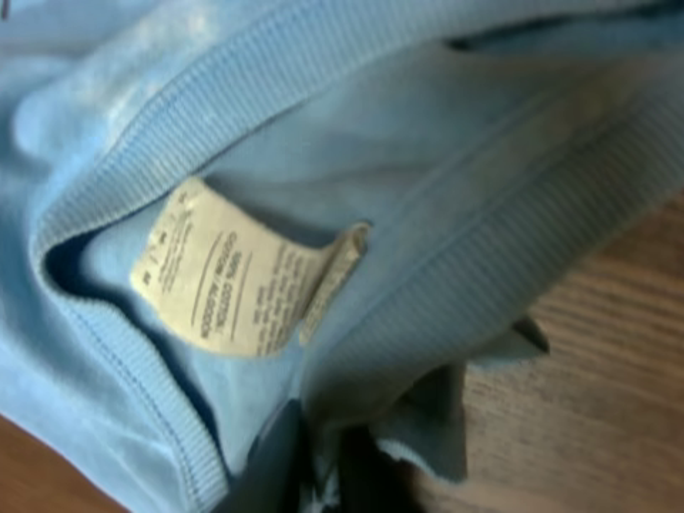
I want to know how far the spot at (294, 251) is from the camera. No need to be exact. approx. 5in
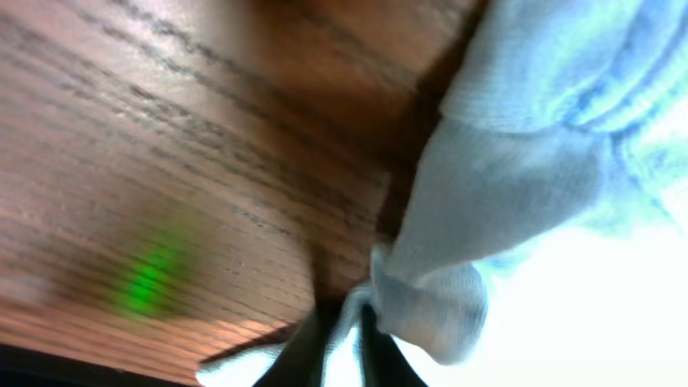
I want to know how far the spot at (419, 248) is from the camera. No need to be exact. approx. 3in
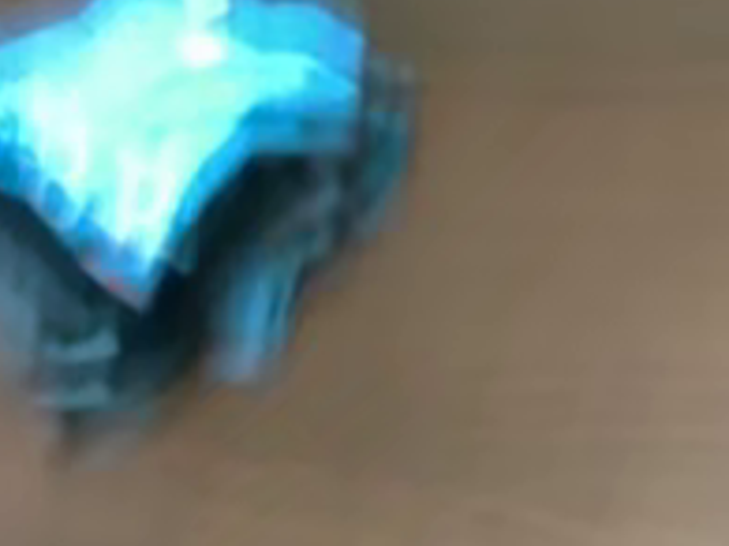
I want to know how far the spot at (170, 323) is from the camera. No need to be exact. approx. 33in
